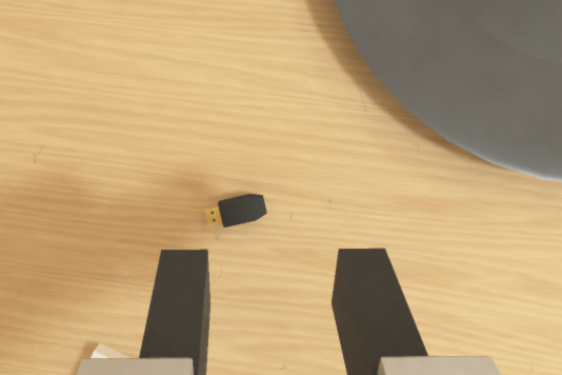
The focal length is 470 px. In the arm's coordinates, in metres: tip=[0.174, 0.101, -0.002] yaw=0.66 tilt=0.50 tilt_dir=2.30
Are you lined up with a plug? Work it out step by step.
Plug: at (237, 211)
Where the gripper would land: (266, 227)
Offset right in the image ≈ -0.014 m
Offset up in the image ≈ 0.008 m
Image right, in the arm's axes = (cos(yaw), sin(yaw)) = (cos(0.66), sin(0.66)) = (0.790, 0.613)
Image up, in the arm's axes = (-sin(yaw), cos(yaw)) = (-0.613, 0.790)
Move = offset right × image right + offset up × image up = -0.014 × (0.790, 0.613) + 0.008 × (-0.613, 0.790) = (-0.016, -0.002) m
New position = tip + move = (0.174, 0.101) + (-0.016, -0.002) = (0.158, 0.099) m
Length of the move = √((-0.016)² + (-0.002)²) = 0.016 m
Lined up (within 0.02 m)? 0.016 < 0.02, so yes
